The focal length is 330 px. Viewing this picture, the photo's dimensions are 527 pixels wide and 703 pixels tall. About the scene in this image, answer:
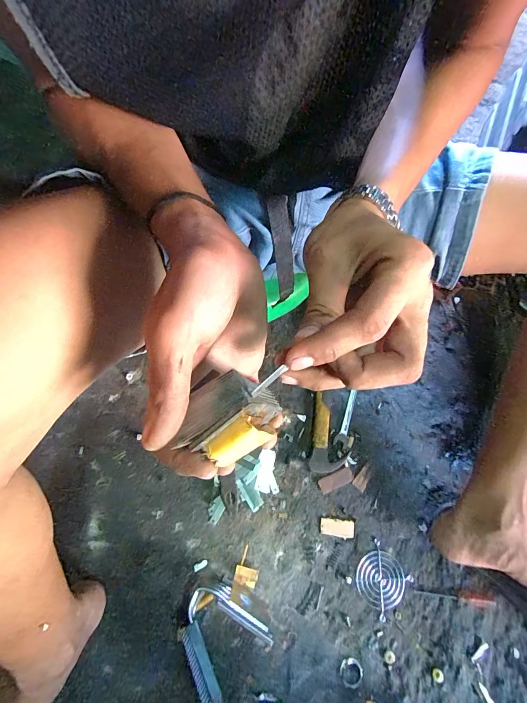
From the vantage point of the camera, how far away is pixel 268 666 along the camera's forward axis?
47.2 cm

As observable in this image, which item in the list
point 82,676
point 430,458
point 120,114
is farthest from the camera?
point 430,458

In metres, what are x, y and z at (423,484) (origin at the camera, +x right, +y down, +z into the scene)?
(0.267, 0.222, 0.570)

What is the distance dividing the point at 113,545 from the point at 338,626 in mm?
351

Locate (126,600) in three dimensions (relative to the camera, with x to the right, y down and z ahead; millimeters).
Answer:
(-197, 356, 481)

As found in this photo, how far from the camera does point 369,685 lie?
0.478 meters

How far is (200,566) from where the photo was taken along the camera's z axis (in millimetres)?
500

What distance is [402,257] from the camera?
179mm

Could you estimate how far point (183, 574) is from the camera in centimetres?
49.7

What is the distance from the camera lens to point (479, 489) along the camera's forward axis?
0.472 metres

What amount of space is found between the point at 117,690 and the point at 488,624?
0.531 meters

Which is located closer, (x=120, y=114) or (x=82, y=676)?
(x=120, y=114)

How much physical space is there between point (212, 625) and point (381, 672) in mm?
244

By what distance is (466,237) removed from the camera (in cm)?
39.5

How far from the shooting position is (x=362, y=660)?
485 millimetres

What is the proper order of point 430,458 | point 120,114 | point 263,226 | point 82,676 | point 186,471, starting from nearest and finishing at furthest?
point 186,471 → point 120,114 → point 263,226 → point 82,676 → point 430,458

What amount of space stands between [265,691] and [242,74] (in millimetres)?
684

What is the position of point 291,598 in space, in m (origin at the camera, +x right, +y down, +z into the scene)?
(0.041, 0.361, 0.499)

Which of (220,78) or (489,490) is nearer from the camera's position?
(220,78)

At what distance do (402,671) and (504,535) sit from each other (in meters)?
0.239

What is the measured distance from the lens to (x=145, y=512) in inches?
20.60

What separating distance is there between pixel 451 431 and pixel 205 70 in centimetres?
62.6
